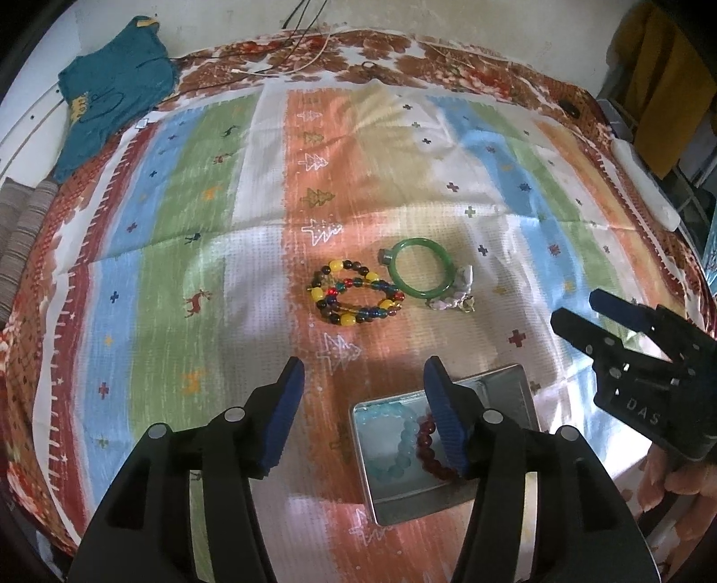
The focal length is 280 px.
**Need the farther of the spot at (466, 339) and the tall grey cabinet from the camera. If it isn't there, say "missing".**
missing

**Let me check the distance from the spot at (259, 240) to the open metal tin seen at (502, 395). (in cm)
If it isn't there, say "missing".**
The actual distance between the spot at (259, 240) and the open metal tin seen at (502, 395) is close to 28.3 centimetres.

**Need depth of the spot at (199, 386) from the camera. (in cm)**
Along the camera's viewing axis, the spot at (199, 386) is 21.0 centimetres out.

